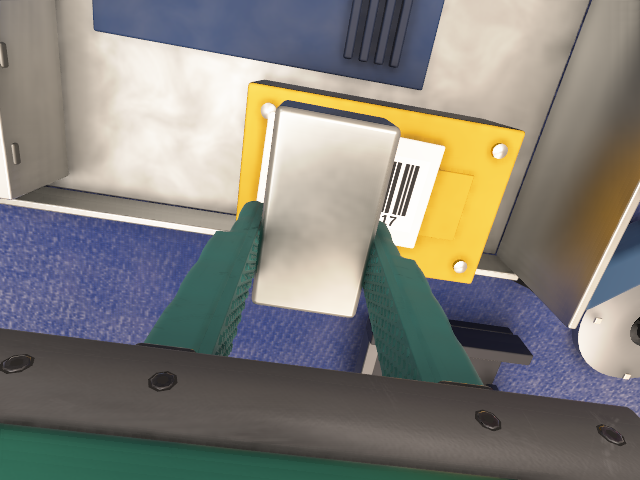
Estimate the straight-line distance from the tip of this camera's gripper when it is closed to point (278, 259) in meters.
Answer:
0.038

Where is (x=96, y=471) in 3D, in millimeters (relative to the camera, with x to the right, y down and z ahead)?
(-29, 30, 52)

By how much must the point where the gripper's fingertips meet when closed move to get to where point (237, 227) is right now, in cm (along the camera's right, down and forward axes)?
(-3.1, -0.1, -4.3)

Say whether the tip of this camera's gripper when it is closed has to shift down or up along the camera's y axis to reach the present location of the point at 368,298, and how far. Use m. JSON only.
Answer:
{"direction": "down", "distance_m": 0.029}

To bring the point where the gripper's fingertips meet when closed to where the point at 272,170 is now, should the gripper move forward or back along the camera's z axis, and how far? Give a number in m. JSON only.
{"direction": "back", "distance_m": 0.048}

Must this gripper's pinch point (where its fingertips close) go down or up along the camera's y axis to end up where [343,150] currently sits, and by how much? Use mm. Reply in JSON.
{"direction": "up", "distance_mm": 31}

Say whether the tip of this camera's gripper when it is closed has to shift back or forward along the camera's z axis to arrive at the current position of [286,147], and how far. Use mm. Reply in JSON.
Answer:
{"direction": "back", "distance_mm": 52}

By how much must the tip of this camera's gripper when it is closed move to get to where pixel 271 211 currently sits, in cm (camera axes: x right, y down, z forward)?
(-1.7, -0.8, -4.1)

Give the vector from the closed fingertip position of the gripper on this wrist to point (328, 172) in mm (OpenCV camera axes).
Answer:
(7, -23, -48)

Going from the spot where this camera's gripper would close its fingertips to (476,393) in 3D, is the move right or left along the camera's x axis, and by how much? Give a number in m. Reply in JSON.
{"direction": "right", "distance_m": 0.034}

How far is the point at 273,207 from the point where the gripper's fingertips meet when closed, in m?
0.046

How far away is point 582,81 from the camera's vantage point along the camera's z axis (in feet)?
1.144

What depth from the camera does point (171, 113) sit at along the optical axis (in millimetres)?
388

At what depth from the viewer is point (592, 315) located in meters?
0.483

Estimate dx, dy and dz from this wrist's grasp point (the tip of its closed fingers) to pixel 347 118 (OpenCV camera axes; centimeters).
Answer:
(1.4, -4.3, -5.4)

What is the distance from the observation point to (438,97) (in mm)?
384

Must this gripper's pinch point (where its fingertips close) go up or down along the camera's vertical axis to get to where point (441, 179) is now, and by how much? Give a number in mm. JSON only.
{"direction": "up", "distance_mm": 45}

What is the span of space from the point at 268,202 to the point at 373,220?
4.5 centimetres

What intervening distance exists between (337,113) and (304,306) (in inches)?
3.41

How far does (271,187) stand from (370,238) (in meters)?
0.047
